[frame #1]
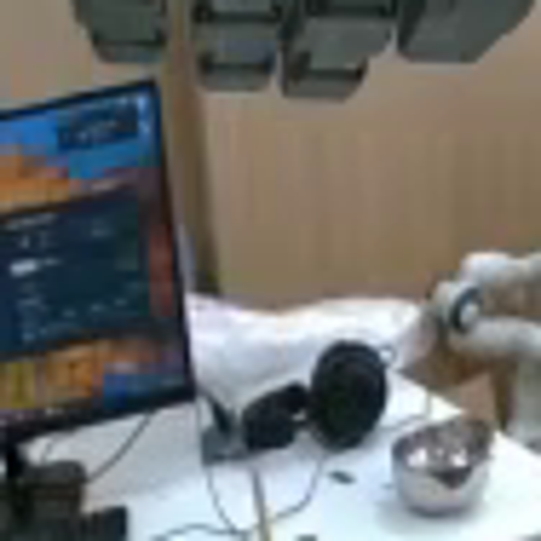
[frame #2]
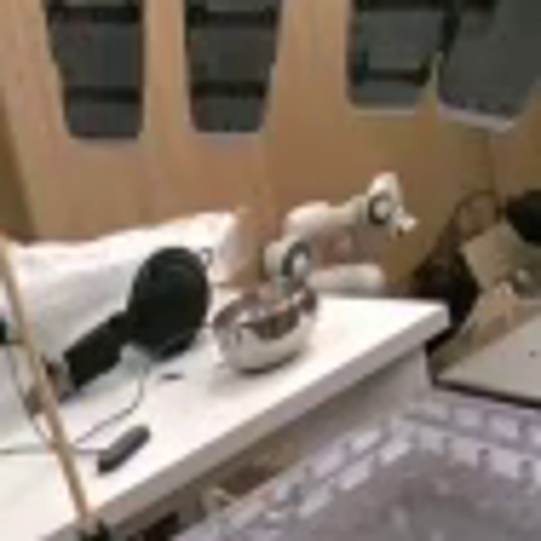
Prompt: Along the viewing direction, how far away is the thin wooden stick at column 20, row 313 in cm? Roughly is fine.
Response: Maybe 28 cm.

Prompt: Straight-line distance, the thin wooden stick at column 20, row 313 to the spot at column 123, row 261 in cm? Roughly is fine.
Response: Around 84 cm.

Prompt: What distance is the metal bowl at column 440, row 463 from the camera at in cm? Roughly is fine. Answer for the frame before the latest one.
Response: Around 88 cm.

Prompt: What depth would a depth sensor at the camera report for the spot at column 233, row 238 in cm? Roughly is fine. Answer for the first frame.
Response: Its depth is about 268 cm.

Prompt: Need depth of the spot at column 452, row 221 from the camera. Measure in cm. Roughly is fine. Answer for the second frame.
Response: About 332 cm.

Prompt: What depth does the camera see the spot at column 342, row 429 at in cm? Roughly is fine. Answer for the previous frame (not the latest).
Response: Looks like 107 cm.

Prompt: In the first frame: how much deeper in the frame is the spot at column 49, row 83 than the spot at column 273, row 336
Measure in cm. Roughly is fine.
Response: Approximately 154 cm.

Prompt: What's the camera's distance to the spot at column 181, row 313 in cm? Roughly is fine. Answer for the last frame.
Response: Around 100 cm.

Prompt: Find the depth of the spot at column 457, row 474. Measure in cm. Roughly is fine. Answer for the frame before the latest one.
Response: Roughly 87 cm from the viewpoint.

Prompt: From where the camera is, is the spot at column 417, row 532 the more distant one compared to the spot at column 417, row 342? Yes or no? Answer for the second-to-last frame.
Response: No

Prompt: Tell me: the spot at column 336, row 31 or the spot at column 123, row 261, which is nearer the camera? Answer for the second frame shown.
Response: The spot at column 123, row 261 is nearer the lens.

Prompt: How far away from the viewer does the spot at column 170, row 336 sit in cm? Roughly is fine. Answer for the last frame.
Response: About 100 cm.

